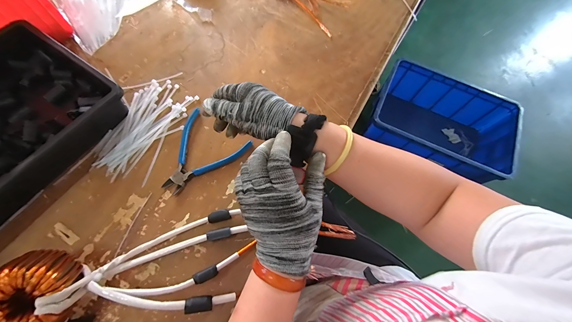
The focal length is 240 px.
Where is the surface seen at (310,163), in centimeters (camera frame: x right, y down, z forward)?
(2.8, 0.3, 27.5)

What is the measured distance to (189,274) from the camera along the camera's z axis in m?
0.333

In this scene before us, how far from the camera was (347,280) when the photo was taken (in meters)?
0.406

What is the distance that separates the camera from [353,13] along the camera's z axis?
55.3 centimetres

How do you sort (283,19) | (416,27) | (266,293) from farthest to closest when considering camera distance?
1. (416,27)
2. (283,19)
3. (266,293)

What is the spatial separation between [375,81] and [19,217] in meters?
0.639

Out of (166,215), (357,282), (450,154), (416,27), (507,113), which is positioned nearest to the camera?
(166,215)

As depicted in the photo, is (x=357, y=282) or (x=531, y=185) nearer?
(x=357, y=282)

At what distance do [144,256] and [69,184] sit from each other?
0.171m

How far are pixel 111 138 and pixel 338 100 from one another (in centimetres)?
39.8

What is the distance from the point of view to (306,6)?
535 mm

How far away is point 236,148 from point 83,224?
9.69 inches

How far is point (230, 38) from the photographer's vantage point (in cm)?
50.1

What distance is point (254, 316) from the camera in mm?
242

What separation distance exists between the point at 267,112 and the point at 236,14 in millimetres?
382

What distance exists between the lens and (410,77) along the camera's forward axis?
3.871 feet

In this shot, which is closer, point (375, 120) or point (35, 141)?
point (35, 141)

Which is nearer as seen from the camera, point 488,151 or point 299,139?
point 299,139

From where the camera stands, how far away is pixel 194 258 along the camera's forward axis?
1.122 ft

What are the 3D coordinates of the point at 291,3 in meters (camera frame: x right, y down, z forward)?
(0.012, -0.353, 0.543)

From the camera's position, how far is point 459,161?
978 millimetres

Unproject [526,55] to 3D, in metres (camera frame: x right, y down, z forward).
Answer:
(1.414, -0.619, 1.419)

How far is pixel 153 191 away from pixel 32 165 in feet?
0.553
